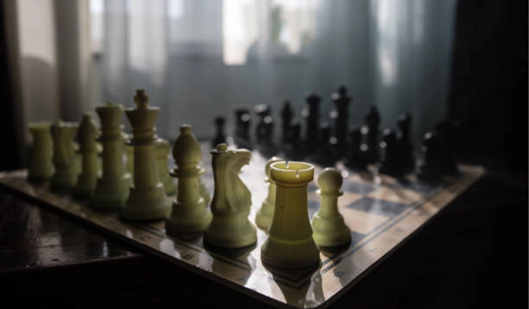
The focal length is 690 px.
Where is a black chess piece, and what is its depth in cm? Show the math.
Location: (340, 116)
Endpoints: (340, 86), (340, 151)
Size in pixels = 151 - 86 = 65 px
Actual size ≈ 9.0 cm
Distance from the camera = focal length × actual size / size in pixels = 690 × 9.0 / 65 = 95.5 cm
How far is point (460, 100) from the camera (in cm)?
102.2
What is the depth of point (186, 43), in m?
1.23
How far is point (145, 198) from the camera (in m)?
0.68
